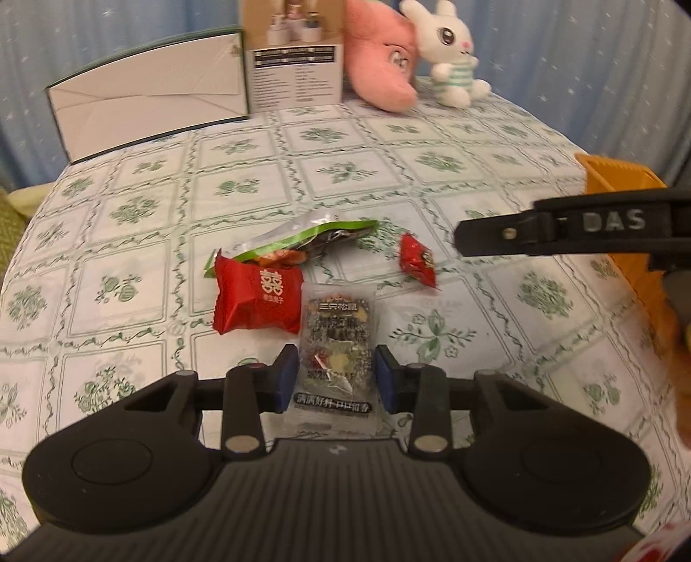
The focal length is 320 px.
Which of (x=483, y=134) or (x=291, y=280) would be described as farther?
(x=483, y=134)

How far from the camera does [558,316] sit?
0.191 metres

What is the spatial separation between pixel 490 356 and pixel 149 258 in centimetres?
24.2

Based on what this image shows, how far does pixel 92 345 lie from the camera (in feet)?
0.530

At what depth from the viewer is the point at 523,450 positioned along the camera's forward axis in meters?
0.052

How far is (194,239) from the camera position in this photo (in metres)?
0.225

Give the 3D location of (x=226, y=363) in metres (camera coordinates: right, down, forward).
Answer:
(-0.061, 0.049, 0.166)

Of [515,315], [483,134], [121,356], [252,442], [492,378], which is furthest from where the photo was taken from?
[483,134]

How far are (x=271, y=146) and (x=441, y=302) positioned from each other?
0.777ft

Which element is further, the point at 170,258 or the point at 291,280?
the point at 170,258

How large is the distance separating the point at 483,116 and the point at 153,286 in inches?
19.56

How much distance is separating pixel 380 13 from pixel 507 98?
1.697ft

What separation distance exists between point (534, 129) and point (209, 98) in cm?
49.3

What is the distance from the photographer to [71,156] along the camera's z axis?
11.93 inches

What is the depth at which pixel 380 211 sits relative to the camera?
0.836 ft

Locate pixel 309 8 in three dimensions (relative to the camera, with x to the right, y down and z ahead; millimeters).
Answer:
(-35, -332, 302)

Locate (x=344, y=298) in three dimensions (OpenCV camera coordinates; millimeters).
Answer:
(4, 12, 159)

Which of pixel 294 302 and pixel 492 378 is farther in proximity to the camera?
pixel 294 302

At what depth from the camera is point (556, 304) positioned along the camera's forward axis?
0.650 feet

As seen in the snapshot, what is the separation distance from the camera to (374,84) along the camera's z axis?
0.377m

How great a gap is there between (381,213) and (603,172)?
0.846ft

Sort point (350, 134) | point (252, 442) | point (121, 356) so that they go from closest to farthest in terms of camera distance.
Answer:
point (252, 442)
point (121, 356)
point (350, 134)

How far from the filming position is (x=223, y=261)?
16.1 cm
